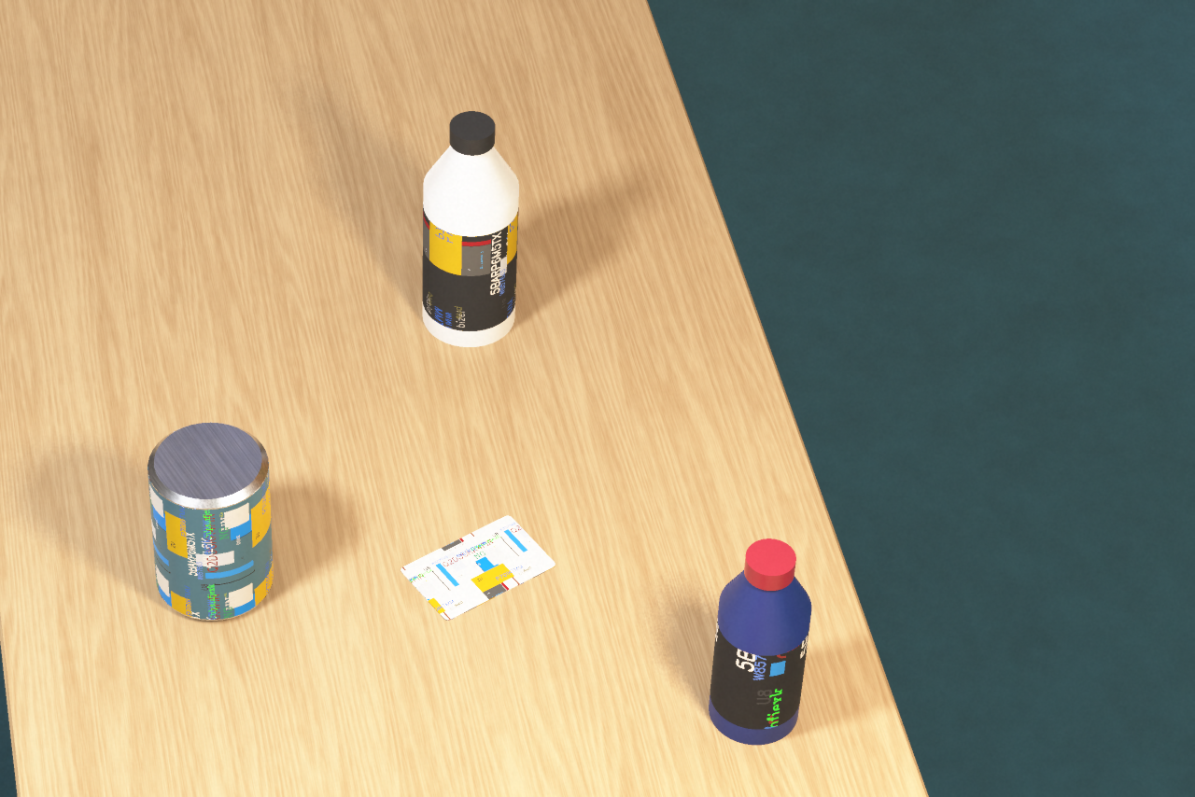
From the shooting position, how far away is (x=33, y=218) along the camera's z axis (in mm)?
2366

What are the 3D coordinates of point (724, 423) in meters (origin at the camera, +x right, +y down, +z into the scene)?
(0.085, 0.017, 2.248)

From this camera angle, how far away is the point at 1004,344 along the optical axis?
354.9cm

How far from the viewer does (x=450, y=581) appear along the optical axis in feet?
7.002

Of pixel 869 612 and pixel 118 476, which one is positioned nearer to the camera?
pixel 118 476

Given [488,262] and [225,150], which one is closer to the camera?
[488,262]

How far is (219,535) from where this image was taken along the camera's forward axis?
6.709 ft

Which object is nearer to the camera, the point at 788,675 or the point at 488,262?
the point at 788,675

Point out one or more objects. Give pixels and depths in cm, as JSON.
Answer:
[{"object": "bottle", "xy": [470, 237], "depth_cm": 222.0}, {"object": "can", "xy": [211, 521], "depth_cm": 203.5}]

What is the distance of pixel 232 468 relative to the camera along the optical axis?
2047mm

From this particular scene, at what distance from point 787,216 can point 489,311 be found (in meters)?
1.445

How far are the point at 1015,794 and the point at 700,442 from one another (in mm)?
996

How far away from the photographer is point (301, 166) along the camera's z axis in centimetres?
241.8

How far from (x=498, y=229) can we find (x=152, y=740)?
42.5 centimetres

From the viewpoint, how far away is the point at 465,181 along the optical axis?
2.201 meters

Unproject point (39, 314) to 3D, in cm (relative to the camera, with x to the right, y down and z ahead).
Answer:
(-38.3, -5.8, 229.6)

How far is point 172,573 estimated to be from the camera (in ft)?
6.820

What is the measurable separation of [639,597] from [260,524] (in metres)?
0.250
